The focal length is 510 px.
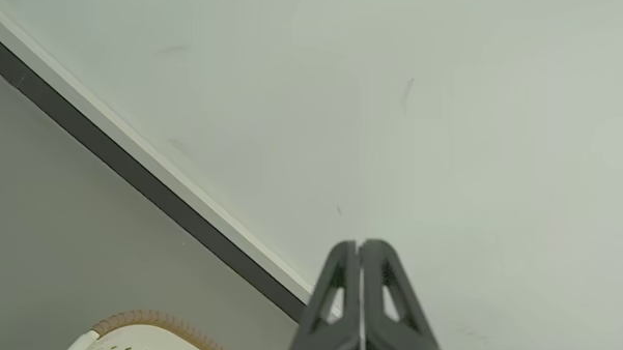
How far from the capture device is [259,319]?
28.92 inches

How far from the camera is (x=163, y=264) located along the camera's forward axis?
66.9 centimetres

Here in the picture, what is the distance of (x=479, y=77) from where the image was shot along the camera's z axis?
0.537 meters

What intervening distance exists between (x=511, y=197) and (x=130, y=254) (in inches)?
18.84

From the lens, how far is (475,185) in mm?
603

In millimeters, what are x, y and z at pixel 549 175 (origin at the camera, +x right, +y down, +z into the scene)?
(281, 0, 576)

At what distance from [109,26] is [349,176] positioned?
1.067 ft

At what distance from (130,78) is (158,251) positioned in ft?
0.726

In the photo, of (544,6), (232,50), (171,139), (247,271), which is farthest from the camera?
(247,271)

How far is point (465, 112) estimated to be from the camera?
1.838ft

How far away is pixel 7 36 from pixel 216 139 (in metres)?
0.264

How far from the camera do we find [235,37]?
0.573 meters

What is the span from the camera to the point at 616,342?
2.241 ft

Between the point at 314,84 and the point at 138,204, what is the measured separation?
0.299m

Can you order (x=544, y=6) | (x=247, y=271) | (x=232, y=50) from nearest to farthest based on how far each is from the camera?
1. (x=544, y=6)
2. (x=232, y=50)
3. (x=247, y=271)

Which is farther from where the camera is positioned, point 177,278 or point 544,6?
point 177,278

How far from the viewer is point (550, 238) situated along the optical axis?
619 millimetres

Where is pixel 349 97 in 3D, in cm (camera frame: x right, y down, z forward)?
(4.4, -8.7, 58.0)

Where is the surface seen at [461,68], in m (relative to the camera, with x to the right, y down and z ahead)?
(0.160, -0.113, 0.537)

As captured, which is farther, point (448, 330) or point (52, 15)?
point (448, 330)

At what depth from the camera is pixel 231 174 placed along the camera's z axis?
0.669 meters

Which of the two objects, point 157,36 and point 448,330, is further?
point 448,330

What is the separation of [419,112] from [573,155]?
0.184 m
